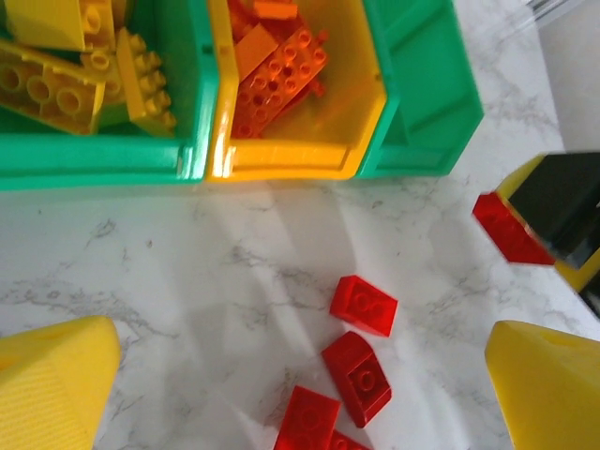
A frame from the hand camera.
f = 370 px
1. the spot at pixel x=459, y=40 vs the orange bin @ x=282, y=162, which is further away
the spot at pixel x=459, y=40
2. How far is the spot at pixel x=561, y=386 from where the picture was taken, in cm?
6.9 centimetres
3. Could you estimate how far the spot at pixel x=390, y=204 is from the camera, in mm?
348 millimetres
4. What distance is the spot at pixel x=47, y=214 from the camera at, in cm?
20.6 centimetres
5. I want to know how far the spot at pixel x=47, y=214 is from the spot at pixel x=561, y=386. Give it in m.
0.239 metres
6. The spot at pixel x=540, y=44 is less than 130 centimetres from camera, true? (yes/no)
yes
